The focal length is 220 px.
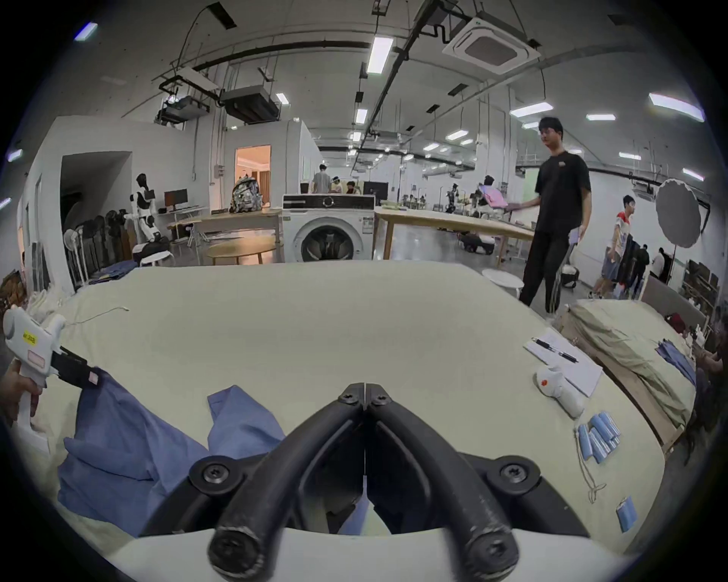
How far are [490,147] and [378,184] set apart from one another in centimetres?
398.0

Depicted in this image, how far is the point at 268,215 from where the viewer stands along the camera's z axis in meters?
1.33

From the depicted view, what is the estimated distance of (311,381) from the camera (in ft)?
1.07

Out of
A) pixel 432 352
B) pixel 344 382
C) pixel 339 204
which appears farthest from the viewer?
pixel 339 204

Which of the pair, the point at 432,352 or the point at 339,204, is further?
the point at 339,204

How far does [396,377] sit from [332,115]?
9.05 metres

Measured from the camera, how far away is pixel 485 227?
1411 mm

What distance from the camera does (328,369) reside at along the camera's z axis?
0.35 m

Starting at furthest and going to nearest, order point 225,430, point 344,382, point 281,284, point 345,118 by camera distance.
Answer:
point 345,118 > point 281,284 > point 344,382 > point 225,430

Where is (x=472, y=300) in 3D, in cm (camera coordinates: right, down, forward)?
(33.9, 3.0, 62.1)

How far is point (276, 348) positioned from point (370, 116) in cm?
877.7

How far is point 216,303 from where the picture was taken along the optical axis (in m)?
0.52

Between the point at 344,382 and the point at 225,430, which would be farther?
the point at 344,382

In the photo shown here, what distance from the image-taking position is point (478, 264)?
3269 millimetres

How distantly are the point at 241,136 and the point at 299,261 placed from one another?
20.165ft

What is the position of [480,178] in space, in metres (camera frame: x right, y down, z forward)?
(3.471, -3.358, 5.274)

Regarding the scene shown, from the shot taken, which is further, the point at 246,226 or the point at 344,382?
the point at 246,226

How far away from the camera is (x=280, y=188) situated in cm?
542.6

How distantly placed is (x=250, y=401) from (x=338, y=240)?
4.178 ft

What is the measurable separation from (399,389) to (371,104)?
9.24m

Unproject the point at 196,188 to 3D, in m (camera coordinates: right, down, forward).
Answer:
(-4.543, -2.784, 4.251)

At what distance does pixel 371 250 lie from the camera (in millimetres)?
1415

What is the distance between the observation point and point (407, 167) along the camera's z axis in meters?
6.79
